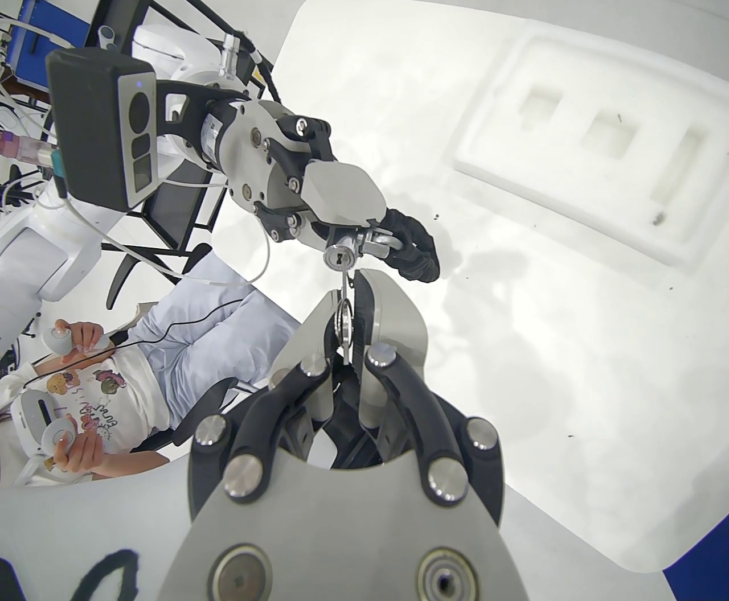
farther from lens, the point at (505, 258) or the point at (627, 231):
point at (505, 258)
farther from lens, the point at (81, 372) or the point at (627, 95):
point at (81, 372)
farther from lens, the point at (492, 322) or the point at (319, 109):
point at (319, 109)
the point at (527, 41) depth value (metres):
0.33
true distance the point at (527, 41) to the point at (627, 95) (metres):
0.15
